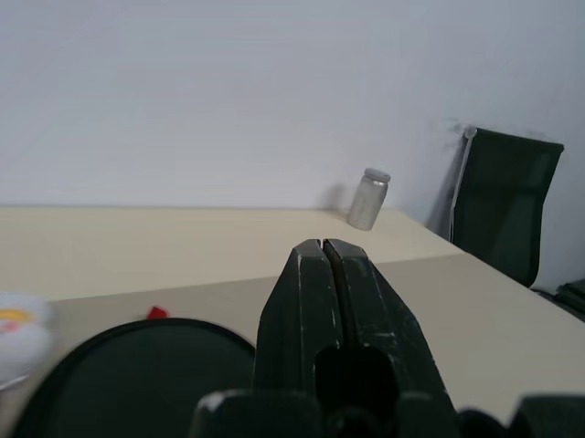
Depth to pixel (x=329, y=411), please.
6.4 cm.
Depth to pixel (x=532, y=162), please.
97.1 cm.
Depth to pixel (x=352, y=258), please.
8.0 cm.
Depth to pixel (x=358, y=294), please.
7.0 cm.
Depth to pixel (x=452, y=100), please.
82.3 cm.
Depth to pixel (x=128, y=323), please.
32.1 cm.
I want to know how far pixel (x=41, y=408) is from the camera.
23.7 cm.
